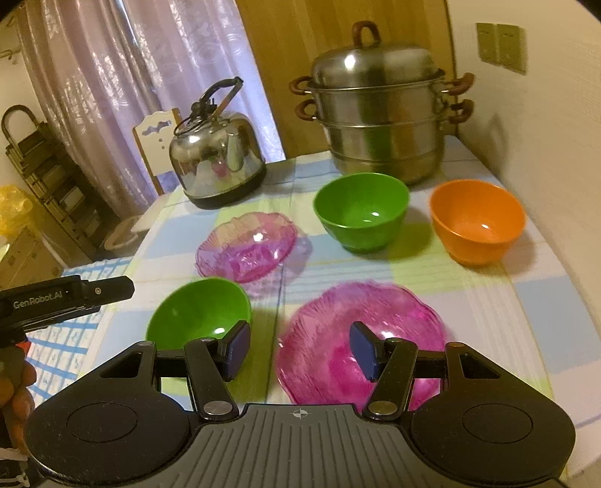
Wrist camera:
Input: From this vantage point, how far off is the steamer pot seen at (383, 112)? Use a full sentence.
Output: The steamer pot seen at (383, 112) has a depth from the camera of 412 mm.
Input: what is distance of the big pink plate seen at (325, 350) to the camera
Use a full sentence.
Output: The camera's distance to the big pink plate seen at (325, 350) comes out to 321 mm.
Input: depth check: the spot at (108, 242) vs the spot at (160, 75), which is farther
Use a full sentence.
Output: Between the spot at (108, 242) and the spot at (160, 75), the greater distance from the camera belongs to the spot at (108, 242).
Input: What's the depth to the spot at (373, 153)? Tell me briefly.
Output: The depth at the spot at (373, 153) is 473 mm.
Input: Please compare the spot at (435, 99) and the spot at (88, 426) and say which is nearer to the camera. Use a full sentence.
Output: Between the spot at (435, 99) and the spot at (88, 426), the one closer to the camera is the spot at (88, 426).
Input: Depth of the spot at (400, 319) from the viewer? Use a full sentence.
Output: The image puts the spot at (400, 319) at a depth of 303 mm.
